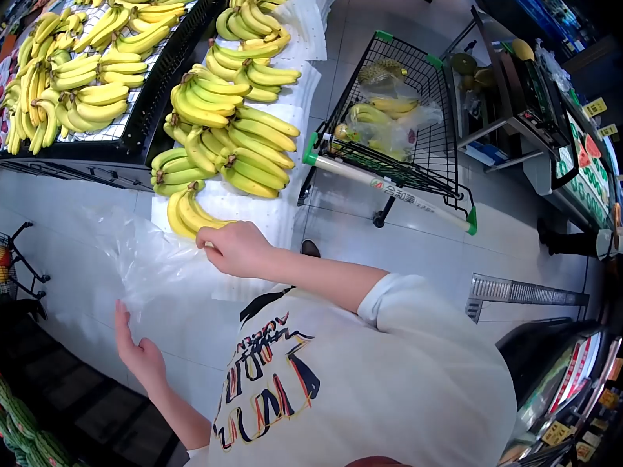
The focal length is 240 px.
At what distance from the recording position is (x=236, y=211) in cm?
73.7

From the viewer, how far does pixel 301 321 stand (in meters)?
0.347

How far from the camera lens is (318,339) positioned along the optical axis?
29.0 cm

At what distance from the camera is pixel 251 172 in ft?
2.232

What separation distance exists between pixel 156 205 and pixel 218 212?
0.783 feet

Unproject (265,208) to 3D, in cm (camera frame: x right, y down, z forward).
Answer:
(-14.4, -7.7, 74.3)

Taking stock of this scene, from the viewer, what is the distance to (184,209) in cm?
62.0

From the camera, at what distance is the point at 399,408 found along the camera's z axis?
0.509 feet

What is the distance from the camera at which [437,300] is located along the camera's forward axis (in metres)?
1.642

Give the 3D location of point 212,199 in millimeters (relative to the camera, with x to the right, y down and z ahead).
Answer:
(-319, -111, 731)

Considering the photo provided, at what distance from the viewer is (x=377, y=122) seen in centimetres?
99.9

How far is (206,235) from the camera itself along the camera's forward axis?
347 mm

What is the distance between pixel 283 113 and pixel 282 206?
1.101ft

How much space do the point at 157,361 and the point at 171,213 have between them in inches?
19.36

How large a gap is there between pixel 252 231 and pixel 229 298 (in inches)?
16.58

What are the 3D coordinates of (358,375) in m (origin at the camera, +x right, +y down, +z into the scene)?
(0.047, 0.139, 0.204)

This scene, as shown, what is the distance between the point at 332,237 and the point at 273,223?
82.2 centimetres
